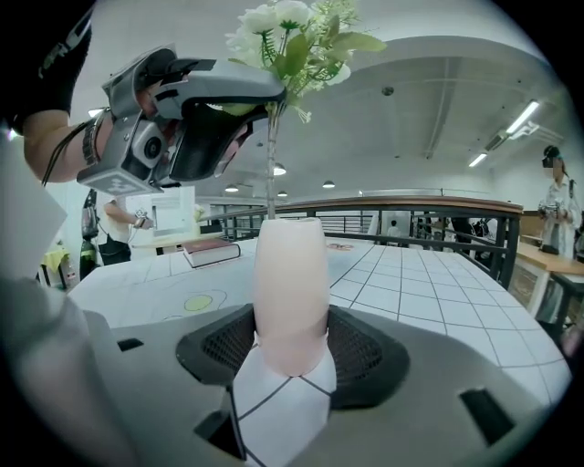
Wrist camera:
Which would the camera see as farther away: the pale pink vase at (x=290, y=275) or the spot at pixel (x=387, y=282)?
the spot at pixel (x=387, y=282)
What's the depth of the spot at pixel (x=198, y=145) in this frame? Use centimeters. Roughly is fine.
10 cm
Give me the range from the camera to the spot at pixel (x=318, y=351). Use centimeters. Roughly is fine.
9 cm
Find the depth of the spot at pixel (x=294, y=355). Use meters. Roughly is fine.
0.08 m
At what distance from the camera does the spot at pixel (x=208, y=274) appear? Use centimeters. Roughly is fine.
29 cm
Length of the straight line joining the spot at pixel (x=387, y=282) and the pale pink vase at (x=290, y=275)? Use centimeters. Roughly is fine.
25 cm
